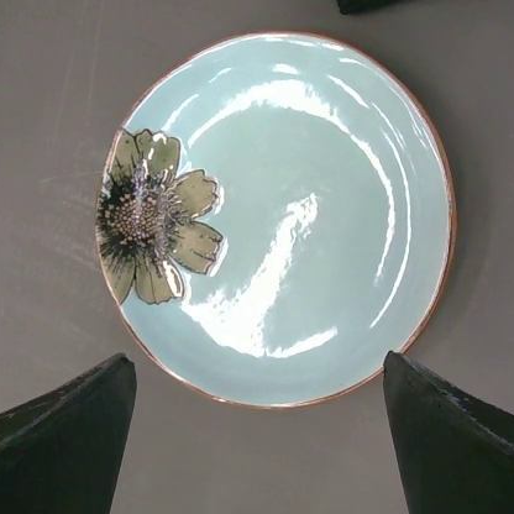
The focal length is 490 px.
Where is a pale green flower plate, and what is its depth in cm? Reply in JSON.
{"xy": [277, 203], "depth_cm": 26.8}
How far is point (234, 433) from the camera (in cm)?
30.6
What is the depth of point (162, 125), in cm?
27.0
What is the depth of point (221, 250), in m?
0.281
